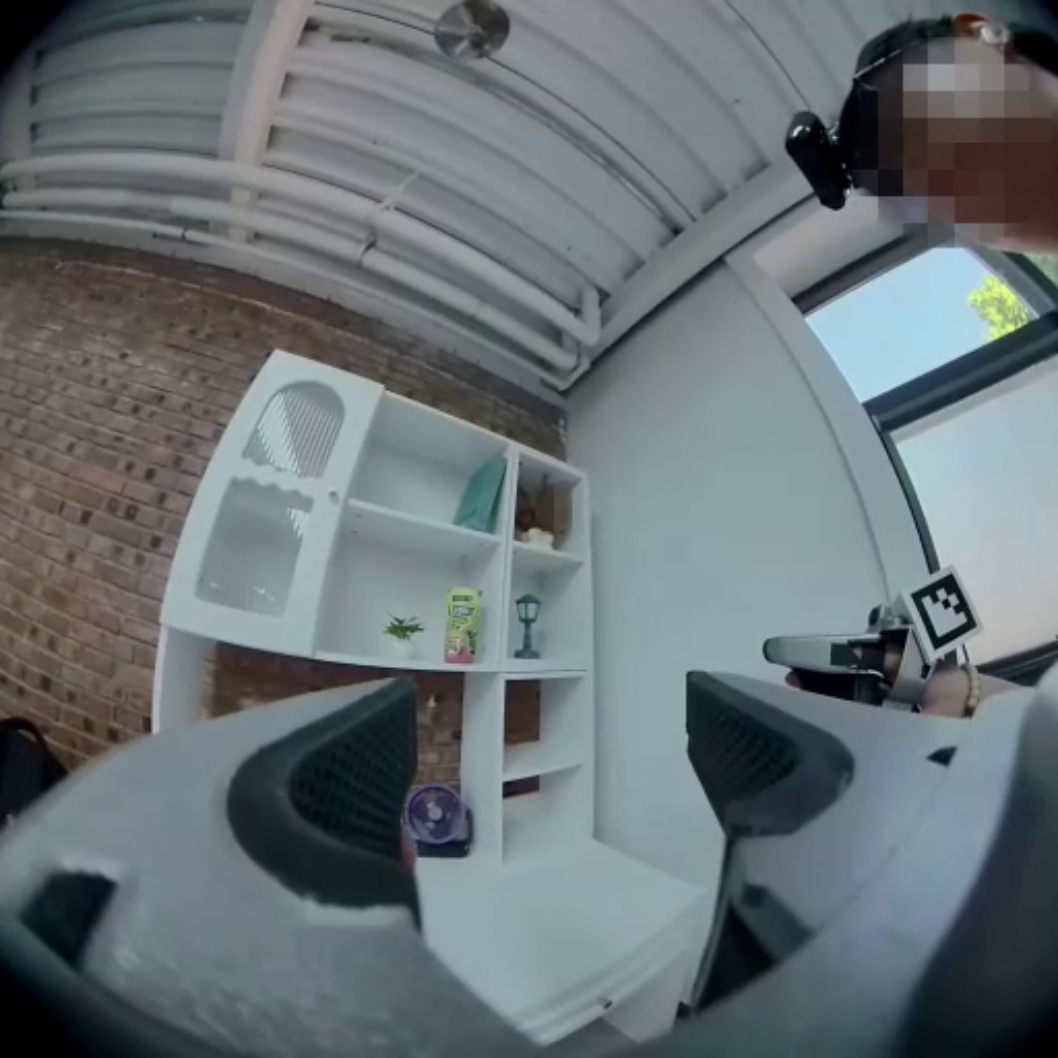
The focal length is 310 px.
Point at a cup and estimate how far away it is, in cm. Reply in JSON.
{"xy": [463, 627], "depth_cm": 68.3}
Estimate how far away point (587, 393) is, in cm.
159.6
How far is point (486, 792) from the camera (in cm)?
61.1
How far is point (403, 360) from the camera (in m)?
1.144
